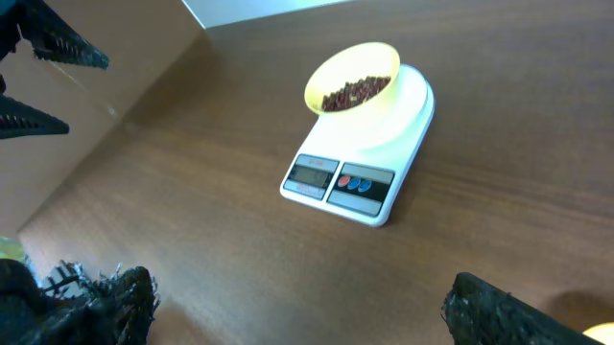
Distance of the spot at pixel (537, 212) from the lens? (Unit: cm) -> I'd estimate 27.3 cm.
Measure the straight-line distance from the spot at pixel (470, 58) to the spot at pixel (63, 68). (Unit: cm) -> Roughly 93.5 cm.
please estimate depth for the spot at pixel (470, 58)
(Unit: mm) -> It's roughly 418 mm from the lens.
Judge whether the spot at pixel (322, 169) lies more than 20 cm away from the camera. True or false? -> true
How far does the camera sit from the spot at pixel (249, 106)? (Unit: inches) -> About 24.0 in from the camera.
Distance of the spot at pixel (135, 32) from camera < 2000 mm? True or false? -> true
